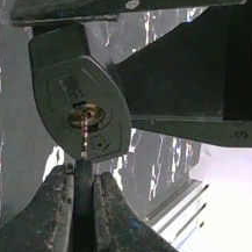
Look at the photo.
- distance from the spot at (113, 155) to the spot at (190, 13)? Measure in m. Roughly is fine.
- Approx. 0.37m.
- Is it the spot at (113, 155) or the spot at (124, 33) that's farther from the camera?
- The spot at (124, 33).
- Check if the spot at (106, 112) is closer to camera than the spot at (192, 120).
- Yes.
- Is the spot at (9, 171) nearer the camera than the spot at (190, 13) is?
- Yes.
